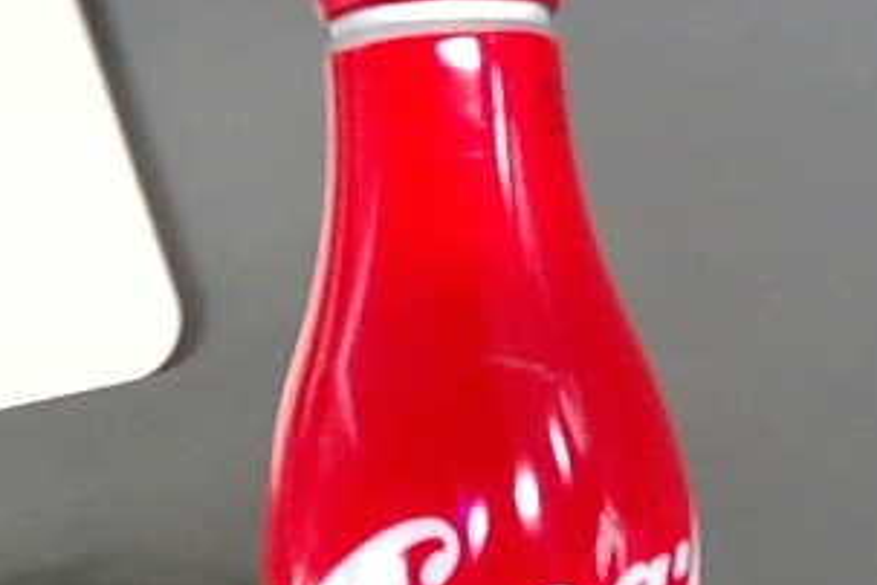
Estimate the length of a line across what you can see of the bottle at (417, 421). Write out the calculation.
Actual size ≈ 4.1 cm
Opposite edges: (277, 428), (665, 410)
Size in pixels = √((665 − 277)² + (428 − 410)²) = 388 px
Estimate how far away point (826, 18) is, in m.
0.490
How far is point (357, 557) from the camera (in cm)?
10.9
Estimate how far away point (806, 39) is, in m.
0.492
